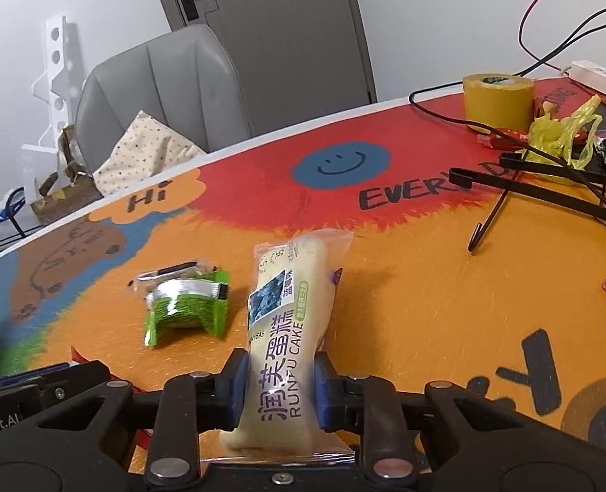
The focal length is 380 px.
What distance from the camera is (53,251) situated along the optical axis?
38.6cm

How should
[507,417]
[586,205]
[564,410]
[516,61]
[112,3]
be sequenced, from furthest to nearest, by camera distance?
1. [112,3]
2. [516,61]
3. [586,205]
4. [564,410]
5. [507,417]

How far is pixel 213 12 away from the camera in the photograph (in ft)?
4.940

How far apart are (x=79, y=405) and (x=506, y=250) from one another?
24.7cm

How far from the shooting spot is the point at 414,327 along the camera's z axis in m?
0.203

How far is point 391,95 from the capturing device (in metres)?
1.683

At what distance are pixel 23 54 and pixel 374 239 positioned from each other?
6.642 feet

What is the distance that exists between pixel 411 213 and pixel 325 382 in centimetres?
20.3

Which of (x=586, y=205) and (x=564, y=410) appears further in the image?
(x=586, y=205)

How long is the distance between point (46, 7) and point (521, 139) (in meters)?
1.998

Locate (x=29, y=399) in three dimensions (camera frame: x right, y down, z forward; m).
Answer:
(-0.093, 0.051, 0.097)

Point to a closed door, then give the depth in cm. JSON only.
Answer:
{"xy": [272, 7], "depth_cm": 155.3}

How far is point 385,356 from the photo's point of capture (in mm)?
192

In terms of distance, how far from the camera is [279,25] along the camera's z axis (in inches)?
63.46

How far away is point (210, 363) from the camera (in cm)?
21.4

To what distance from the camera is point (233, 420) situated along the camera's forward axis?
9.6 centimetres

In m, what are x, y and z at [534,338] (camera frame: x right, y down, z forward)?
(0.126, 0.048, 0.175)

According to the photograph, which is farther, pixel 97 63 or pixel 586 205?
pixel 97 63
